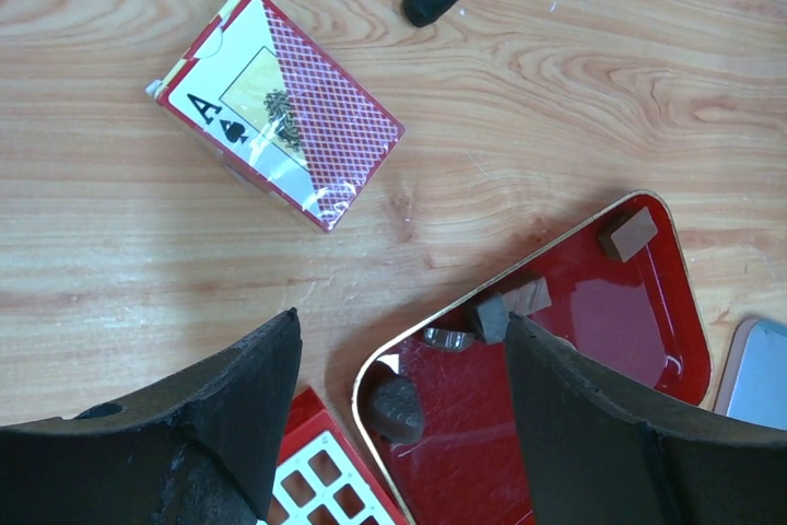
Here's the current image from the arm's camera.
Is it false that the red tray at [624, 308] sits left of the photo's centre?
Yes

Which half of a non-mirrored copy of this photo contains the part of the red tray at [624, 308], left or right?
Right

